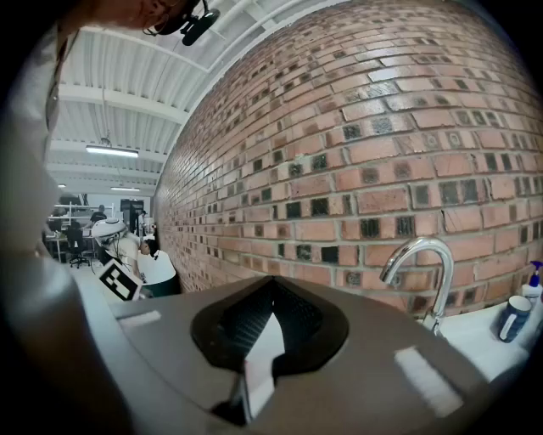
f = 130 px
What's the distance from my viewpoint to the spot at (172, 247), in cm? Around 149.0 cm.
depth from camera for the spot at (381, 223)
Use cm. 23.3 cm or so.
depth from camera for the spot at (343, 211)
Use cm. 28.7 cm.
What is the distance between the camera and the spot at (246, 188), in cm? 49.8 cm or so.
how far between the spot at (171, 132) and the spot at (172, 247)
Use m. The distance is about 2.497 m.
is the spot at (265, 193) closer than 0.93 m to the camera Yes.
